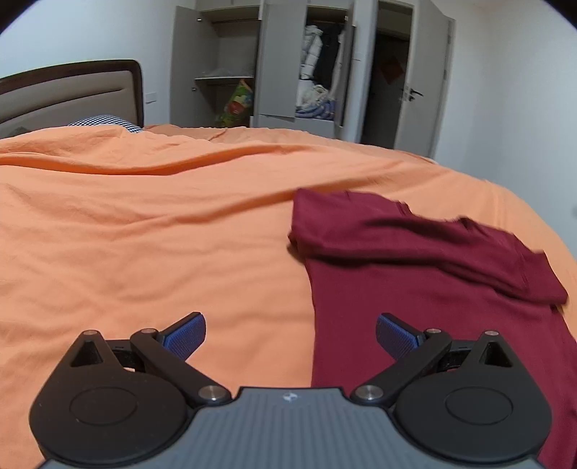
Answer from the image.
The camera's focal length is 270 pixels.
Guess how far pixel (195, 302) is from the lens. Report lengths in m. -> approx. 0.22 m
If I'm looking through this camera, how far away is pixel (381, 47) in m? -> approx. 2.96 m
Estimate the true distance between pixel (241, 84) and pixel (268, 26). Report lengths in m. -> approx. 0.71 m
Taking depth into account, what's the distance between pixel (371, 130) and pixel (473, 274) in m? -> approx. 3.35 m
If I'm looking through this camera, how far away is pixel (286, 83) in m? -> approx. 2.34 m
